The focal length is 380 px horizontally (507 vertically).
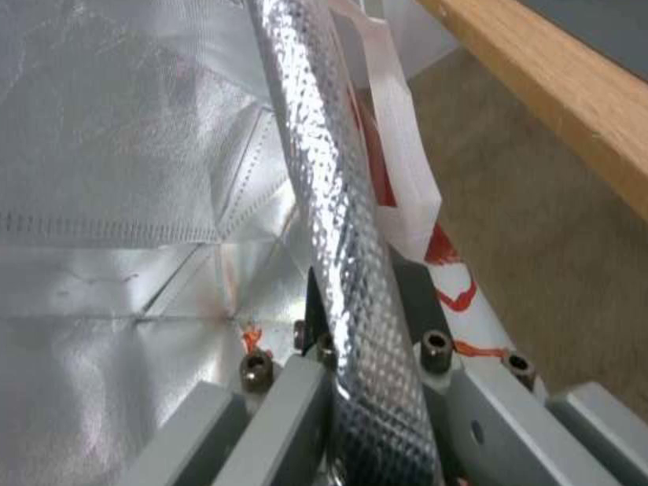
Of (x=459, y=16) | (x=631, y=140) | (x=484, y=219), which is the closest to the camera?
(x=631, y=140)

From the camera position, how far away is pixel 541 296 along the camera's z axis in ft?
2.97

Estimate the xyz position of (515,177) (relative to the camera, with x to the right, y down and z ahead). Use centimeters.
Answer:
(56.1, -14.3, 110.6)

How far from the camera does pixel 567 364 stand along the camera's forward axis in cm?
80.9

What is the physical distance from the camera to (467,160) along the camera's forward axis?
47.56 inches

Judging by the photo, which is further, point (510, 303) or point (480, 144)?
point (480, 144)

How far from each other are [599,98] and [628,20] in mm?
58

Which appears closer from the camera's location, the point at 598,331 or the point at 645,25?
the point at 645,25

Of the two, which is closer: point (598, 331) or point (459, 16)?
point (459, 16)

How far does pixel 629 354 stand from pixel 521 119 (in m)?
0.63

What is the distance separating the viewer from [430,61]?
5.026 ft

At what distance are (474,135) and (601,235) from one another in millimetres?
454

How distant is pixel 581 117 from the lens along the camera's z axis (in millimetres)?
200

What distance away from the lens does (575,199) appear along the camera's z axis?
99.6 cm

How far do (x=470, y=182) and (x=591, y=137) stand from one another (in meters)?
1.02

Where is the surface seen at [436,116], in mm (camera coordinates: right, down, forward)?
(405, -340, 1369)

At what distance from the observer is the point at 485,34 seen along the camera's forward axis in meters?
0.27

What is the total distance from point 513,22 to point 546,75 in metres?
0.06

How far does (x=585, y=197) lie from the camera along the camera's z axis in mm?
986

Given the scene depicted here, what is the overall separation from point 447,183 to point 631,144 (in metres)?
1.04

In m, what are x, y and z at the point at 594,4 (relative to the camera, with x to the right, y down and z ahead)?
(0.176, -0.117, 0.242)

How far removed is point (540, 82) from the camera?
22.5 centimetres

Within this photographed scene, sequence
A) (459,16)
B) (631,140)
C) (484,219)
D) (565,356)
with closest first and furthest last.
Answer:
(631,140), (459,16), (565,356), (484,219)
